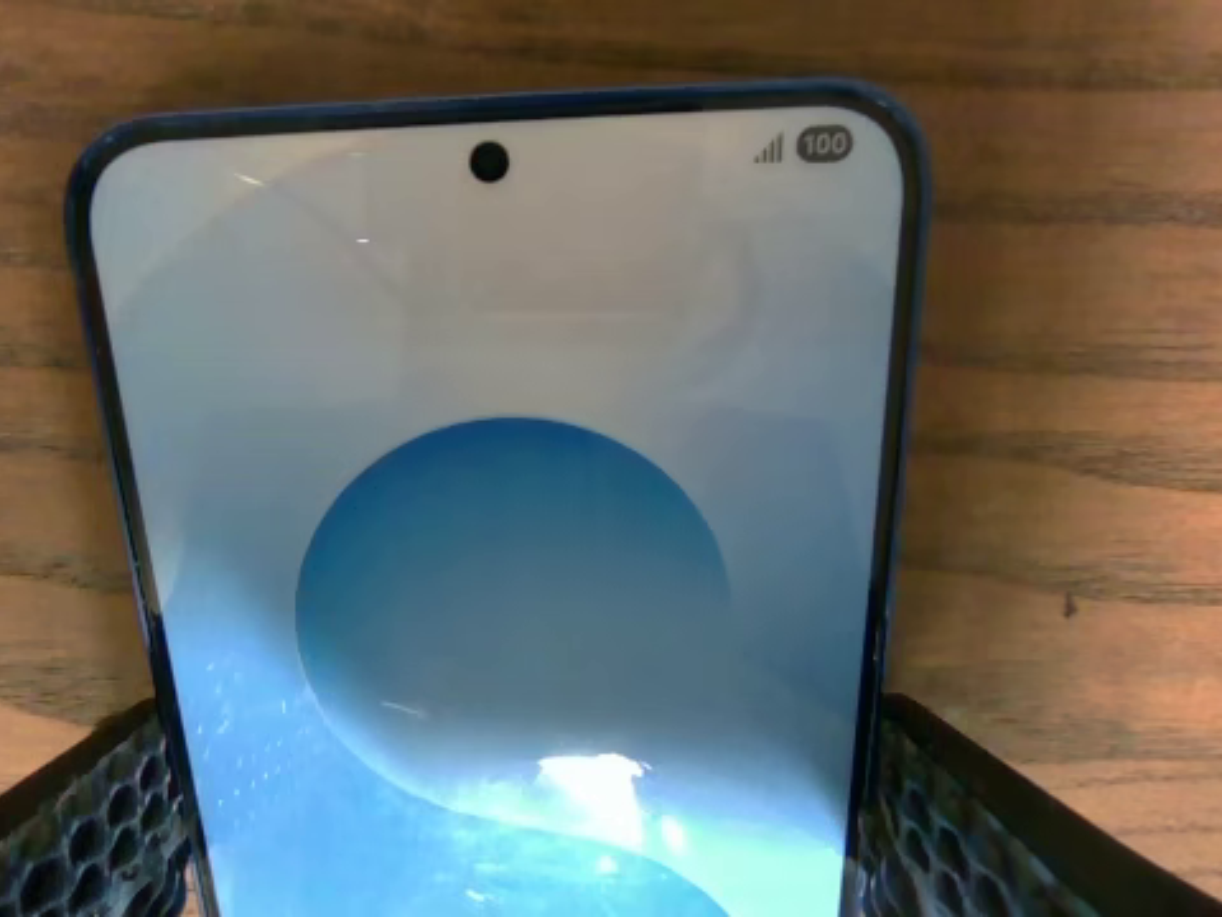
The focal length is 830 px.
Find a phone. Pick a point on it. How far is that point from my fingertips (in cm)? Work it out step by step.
Where the fingertips would meet: at (496, 752), depth ≈ 9.5 cm
Phone: at (502, 329), depth ≈ 7.1 cm
Ahead = object depth - fingertip depth = 7.1 - 9.5 = -2.4 cm
Right of the fingertips ≈ 0.1 cm
Down from the fingertips ≈ -4.5 cm
Straight-line distance = sqrt(ahead^2 + right^2 + down^2) = sqrt((-2.4)^2 + 0.1^2 + (-4.5)^2) = 5.1 cm
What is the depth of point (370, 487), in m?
0.08
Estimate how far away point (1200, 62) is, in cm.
7.6
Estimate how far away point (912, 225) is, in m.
0.07
